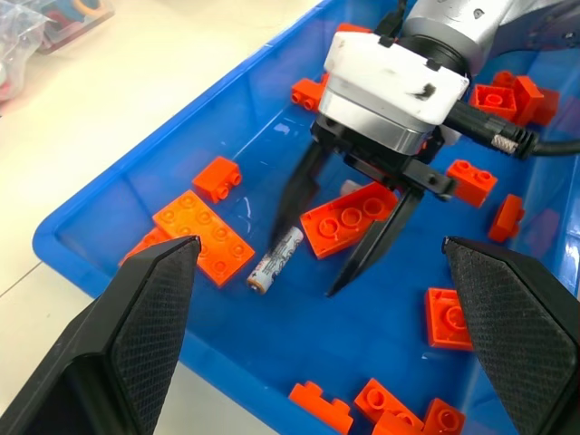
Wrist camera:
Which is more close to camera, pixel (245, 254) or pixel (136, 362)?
pixel (136, 362)
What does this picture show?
It shows a robotic gripper reaching into a blue bin of red and orange toy bricks with a battery among them.
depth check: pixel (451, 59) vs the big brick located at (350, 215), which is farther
the big brick located at (350, 215)
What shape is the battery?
A thin cylinder
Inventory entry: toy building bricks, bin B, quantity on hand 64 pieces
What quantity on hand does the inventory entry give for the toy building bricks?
The entry gives 64 pieces on hand.
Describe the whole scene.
A blue plastic bin on a pale surface holds scattered red and orange toy bricks along with a slim battery. A robotic gripper with dark fingers and a white and silver body reaches into the bin from above. Two dark, textured gripper fingers frame the lower corners of the view.
